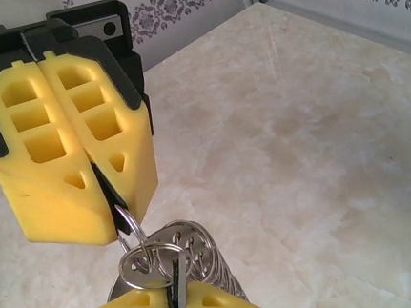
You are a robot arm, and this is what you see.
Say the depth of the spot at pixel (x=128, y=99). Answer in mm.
124
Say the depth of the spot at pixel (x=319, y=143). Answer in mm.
478
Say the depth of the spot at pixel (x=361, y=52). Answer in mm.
574
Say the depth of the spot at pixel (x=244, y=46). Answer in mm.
695
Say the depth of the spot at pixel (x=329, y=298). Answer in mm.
346
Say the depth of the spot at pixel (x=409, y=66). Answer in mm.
519
